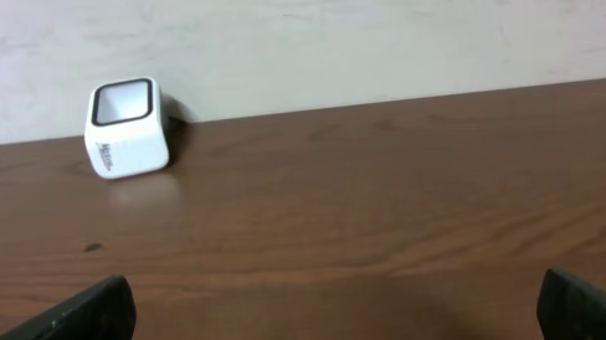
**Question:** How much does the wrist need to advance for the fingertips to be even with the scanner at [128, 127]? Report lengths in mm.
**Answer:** about 369 mm

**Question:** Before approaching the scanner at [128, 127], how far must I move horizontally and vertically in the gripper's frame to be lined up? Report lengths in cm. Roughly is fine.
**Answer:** left 24 cm and down 9 cm

